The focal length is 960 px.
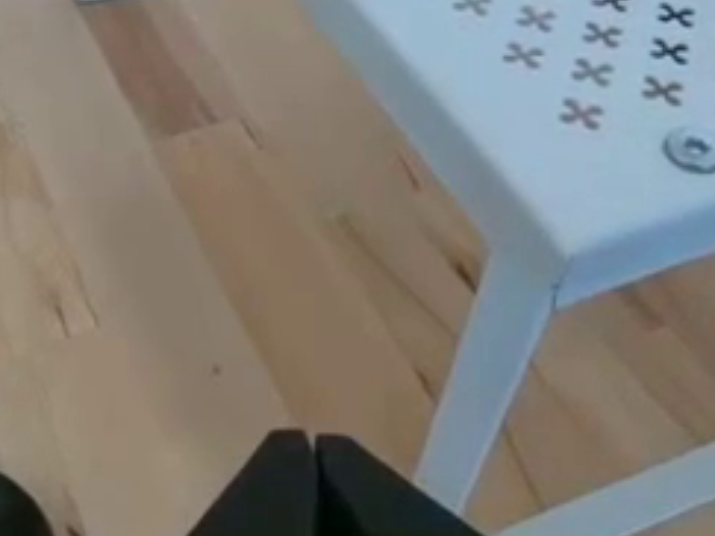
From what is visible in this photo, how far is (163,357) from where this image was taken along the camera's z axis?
299 mm

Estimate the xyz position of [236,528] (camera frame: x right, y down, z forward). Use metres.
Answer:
(-0.010, 0.021, 0.076)

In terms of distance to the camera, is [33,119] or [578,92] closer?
[578,92]

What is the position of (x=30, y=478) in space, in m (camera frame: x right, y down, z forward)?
(-0.095, 0.061, 0.266)

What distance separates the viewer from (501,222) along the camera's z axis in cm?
15.0

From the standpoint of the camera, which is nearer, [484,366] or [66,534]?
[484,366]

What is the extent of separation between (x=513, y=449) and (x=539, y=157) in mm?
161

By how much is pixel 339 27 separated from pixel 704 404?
7.65 inches

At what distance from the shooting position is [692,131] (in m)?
0.158

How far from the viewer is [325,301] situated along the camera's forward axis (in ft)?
1.054

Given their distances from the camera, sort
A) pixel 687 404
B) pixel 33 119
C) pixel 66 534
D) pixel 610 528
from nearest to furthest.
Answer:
pixel 66 534 → pixel 610 528 → pixel 687 404 → pixel 33 119

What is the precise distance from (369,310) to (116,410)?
0.090 metres

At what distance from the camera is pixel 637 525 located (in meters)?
0.281

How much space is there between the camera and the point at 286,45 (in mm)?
409

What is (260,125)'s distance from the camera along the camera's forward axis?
37.5cm

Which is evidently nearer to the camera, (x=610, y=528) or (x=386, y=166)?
(x=610, y=528)

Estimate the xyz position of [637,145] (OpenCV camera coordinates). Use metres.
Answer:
(0.042, -0.018, 0.154)

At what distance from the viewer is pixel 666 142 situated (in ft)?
0.509

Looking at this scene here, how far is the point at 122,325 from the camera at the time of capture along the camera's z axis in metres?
0.305

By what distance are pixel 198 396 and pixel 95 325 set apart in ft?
0.143

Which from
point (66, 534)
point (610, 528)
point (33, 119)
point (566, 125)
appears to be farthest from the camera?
point (33, 119)

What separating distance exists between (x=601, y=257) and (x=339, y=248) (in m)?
0.200

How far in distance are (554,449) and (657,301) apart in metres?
0.073
